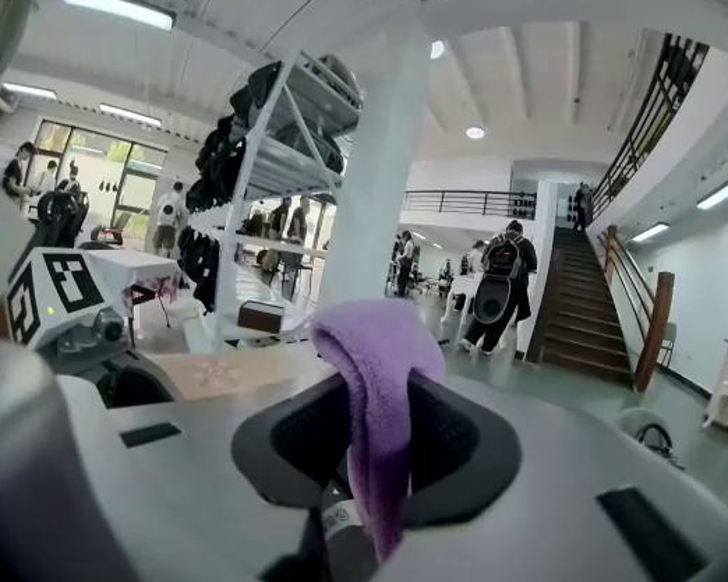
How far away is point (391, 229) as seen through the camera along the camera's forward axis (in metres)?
0.976

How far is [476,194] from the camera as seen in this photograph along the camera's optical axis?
16.023 ft

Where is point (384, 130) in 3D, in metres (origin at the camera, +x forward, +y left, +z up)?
(0.788, -0.081, 0.721)

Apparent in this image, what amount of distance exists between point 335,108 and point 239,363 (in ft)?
4.160

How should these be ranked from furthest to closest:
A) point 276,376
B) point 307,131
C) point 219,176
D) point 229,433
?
1. point 307,131
2. point 219,176
3. point 276,376
4. point 229,433

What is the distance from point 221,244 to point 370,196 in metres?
0.627

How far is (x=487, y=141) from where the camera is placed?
420.7 centimetres

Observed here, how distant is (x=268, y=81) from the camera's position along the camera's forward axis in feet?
1.857

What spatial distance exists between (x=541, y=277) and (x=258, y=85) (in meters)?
2.747

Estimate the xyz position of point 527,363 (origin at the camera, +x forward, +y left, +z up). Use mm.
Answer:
(1870, -1742, -836)

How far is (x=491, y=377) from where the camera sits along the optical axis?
1615 millimetres

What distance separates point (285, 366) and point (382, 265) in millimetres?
662

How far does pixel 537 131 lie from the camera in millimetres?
3306

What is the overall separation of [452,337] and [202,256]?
264.0 cm

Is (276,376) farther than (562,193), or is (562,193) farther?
(562,193)

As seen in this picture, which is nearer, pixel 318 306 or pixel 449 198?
pixel 318 306

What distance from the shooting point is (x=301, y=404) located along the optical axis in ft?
0.232

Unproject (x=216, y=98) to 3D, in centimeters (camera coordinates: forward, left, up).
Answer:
(199.4, 223.8, 269.3)

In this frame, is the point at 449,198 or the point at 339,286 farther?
the point at 449,198

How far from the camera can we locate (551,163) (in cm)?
352.0

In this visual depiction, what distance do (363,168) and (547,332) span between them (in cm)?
272.6

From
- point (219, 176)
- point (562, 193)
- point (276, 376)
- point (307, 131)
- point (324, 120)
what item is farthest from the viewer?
point (562, 193)

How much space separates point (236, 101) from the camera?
708 mm
